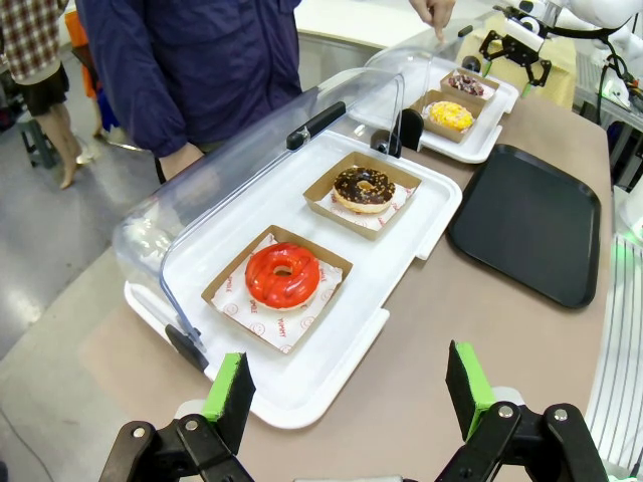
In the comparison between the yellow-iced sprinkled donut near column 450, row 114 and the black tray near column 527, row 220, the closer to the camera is the black tray.
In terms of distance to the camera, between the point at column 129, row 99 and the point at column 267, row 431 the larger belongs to the point at column 129, row 99.
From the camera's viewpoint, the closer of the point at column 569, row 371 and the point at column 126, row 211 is the point at column 569, row 371.
